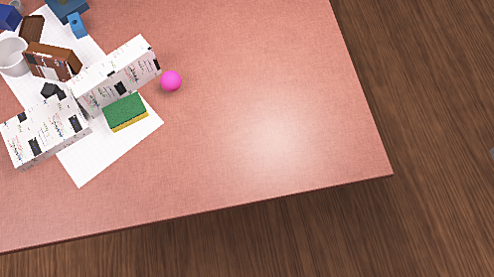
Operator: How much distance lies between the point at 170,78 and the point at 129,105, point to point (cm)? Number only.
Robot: 12.6
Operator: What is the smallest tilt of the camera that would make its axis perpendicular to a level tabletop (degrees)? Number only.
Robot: 22
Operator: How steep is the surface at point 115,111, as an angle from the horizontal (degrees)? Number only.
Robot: 0
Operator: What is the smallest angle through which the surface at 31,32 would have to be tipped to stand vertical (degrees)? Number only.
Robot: 89
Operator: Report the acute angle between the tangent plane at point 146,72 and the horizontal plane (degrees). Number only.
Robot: 90
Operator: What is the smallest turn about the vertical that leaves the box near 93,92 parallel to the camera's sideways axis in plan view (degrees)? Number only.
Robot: 38
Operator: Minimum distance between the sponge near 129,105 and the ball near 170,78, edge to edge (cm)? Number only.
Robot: 6.2
